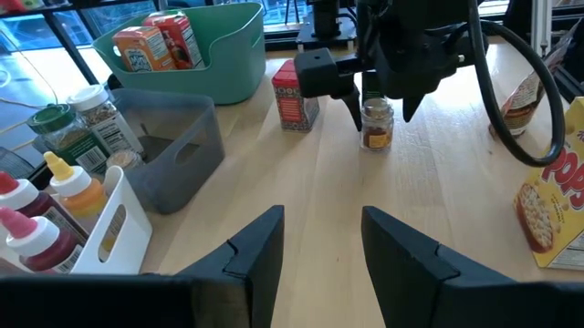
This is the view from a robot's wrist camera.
<question>What would the coordinates of the brown packet be in the camera's reference frame (x right, y down, z forward), in inches?</question>
<answer>(10.0, -2.7, 13.0)</answer>
<question>How is the jar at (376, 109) positioned relative to the camera? Give its x, y, z in inches, where the axes are x right, y down, z forward.</question>
<answer>(3.7, -2.6, 13.5)</answer>
